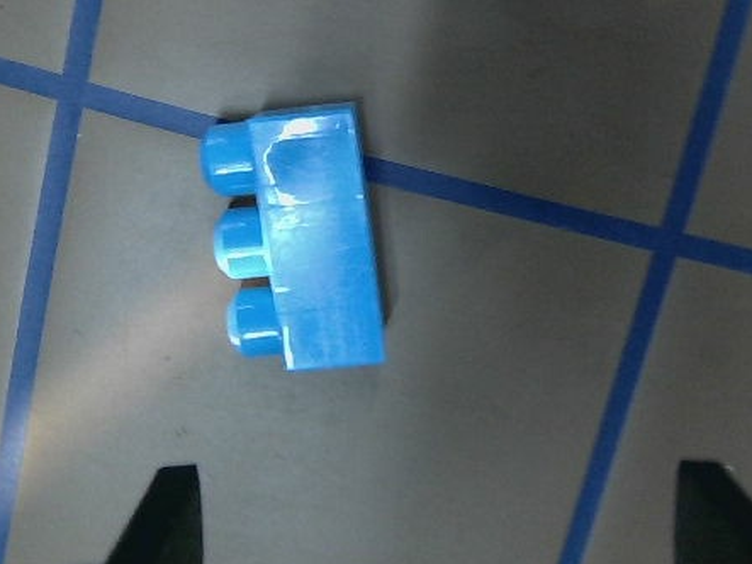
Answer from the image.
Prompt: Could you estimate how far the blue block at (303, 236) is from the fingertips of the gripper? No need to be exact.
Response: 13 centimetres.

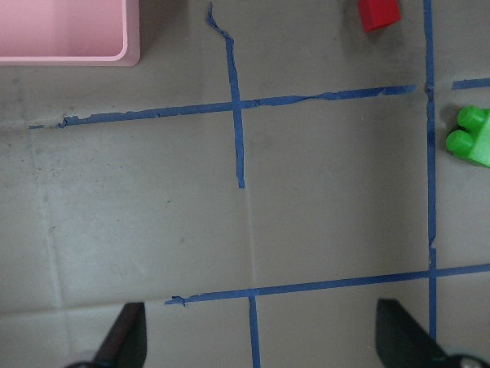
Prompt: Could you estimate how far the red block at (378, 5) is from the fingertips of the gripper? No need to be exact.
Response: 38 centimetres.

